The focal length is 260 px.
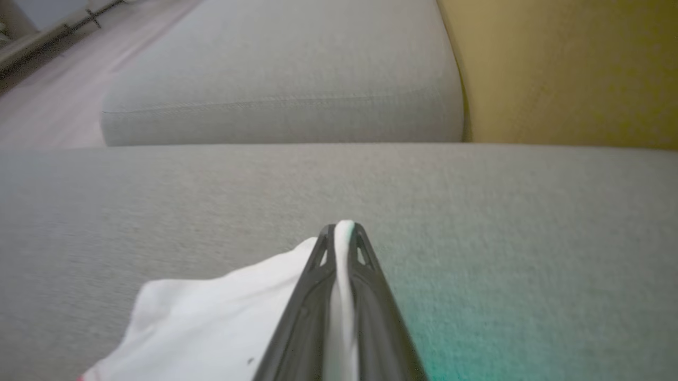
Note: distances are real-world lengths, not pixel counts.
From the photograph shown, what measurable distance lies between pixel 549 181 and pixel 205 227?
0.21 metres

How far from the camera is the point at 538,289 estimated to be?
114mm

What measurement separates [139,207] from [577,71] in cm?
36.8

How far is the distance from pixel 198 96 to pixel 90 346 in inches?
12.65

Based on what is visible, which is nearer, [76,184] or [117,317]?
[117,317]

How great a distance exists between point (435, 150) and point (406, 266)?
0.10 m

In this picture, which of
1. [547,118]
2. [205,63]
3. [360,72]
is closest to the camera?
[547,118]

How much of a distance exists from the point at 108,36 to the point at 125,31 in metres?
0.13

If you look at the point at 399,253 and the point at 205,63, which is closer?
the point at 399,253

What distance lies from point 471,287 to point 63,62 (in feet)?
8.53

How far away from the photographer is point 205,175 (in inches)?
7.68

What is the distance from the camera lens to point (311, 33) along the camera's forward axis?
1.187 ft

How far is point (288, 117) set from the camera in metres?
0.33

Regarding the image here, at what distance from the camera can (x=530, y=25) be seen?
0.751 ft

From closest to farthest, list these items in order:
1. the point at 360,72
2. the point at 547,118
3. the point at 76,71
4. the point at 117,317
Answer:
the point at 117,317 → the point at 547,118 → the point at 360,72 → the point at 76,71

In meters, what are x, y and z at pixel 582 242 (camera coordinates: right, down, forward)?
(0.123, 0.016, 0.128)

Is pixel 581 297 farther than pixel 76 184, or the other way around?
pixel 76 184

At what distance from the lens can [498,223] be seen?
0.14m

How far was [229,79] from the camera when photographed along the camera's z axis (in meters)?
0.34

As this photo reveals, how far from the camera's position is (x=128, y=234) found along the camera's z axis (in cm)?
16.2

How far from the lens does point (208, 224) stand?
6.29 inches

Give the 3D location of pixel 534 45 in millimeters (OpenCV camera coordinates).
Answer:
(180, -153, 232)

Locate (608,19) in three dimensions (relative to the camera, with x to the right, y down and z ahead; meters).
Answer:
(0.204, -0.146, 0.182)
